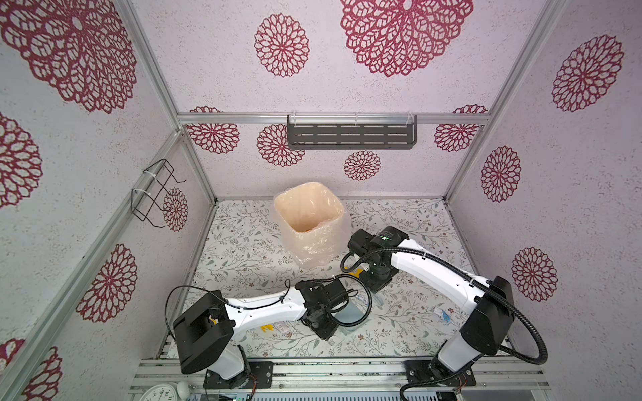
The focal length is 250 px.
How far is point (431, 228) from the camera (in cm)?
113.2
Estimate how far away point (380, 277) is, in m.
0.670
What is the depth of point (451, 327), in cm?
85.2
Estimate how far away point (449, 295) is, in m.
0.488
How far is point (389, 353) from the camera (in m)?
0.801
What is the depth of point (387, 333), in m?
0.841
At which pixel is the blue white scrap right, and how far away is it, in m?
(440, 312), 0.869 m
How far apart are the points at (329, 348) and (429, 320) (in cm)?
36.3
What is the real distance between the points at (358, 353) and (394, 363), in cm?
11.6
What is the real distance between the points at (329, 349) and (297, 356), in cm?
10.5
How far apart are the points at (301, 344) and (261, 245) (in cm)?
43.4
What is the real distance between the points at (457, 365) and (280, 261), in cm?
67.0
